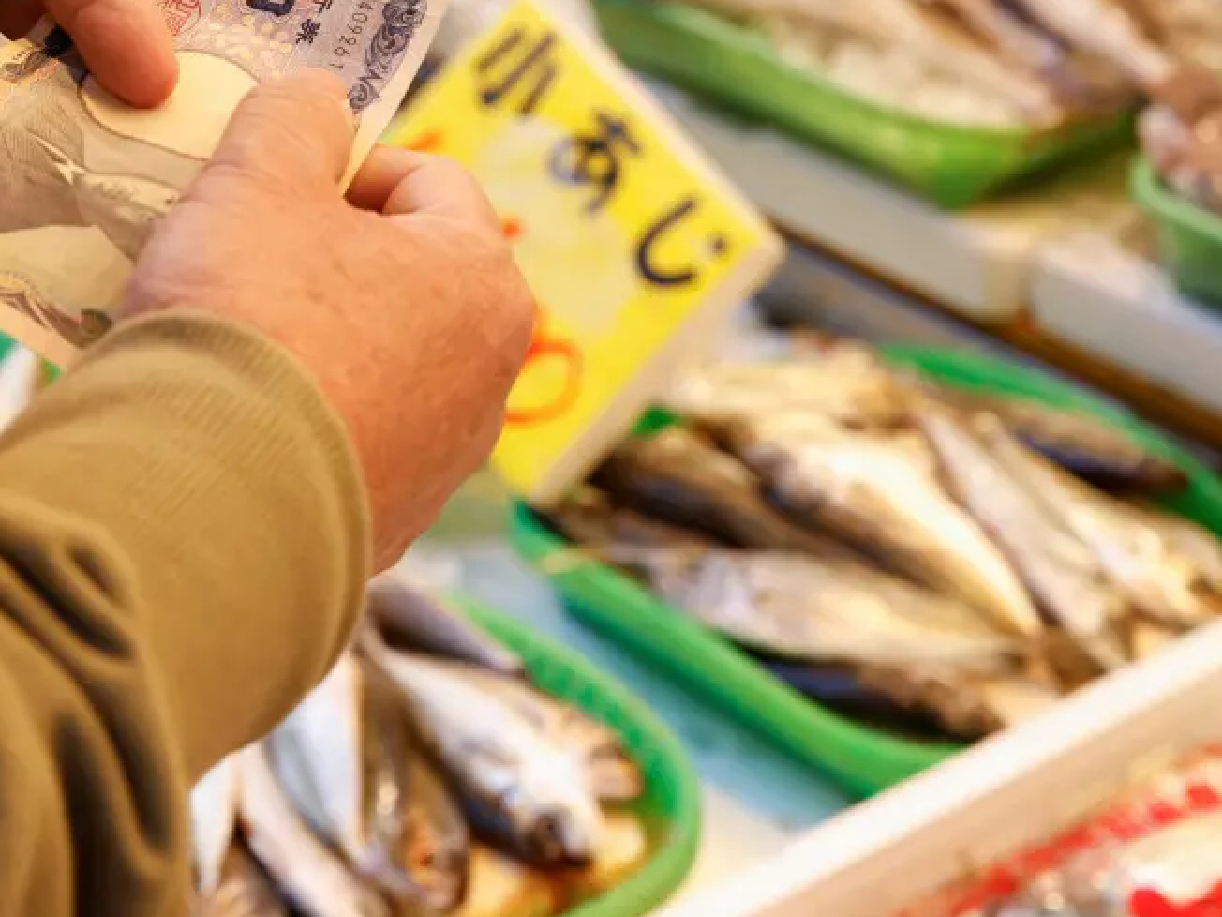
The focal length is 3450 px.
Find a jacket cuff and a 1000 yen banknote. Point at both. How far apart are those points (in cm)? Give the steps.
Jacket cuff: pixel (207, 511), depth ≈ 64.0 cm
1000 yen banknote: pixel (235, 17), depth ≈ 79.8 cm
Offset in the image plane ≈ 10.3 cm
Depth offset = 79.8 − 64.0 = 15.8 cm
Distance = √(offset in the image plane² + depth offset²) = √(10.3² + 15.8²) = 18.9 cm
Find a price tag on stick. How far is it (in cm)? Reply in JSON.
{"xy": [591, 235], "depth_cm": 111.7}
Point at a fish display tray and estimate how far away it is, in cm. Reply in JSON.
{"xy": [804, 715], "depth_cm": 101.4}
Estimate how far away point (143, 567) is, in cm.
63.1
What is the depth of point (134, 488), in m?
0.637
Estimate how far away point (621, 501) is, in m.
1.116
